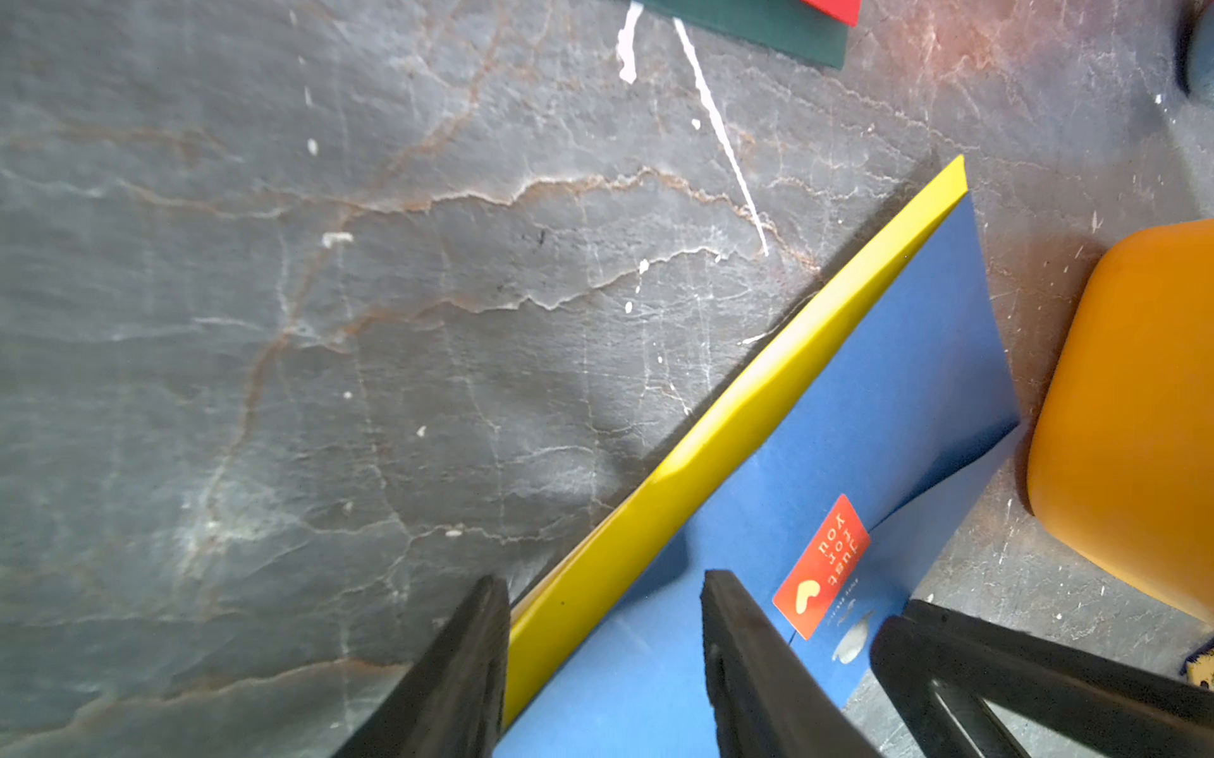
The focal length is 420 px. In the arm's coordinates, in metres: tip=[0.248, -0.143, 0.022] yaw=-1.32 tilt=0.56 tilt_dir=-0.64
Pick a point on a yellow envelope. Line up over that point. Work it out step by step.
Yellow envelope: pixel (723, 421)
Spot straight below the gripper: (587, 577)
Error right in the image ≈ 0.040 m
Error up in the image ≈ 0.033 m
Image right, in the arm's axes = (cos(yaw), sin(yaw)) = (cos(-1.32), sin(-1.32)) = (0.248, -0.969)
Image up, in the arm's axes = (-sin(yaw), cos(yaw)) = (0.969, 0.248)
Move = error right × image right + error up × image up = 0.040 × (0.248, -0.969) + 0.033 × (0.969, 0.248) = (0.042, -0.031) m
Goal = tip + move = (0.248, -0.143) + (0.042, -0.031) = (0.290, -0.174) m
Length of the move = √(0.042² + (-0.031)²) = 0.052 m
Lined up before the move (within 0.02 m)? 0.052 ≥ 0.02, so no
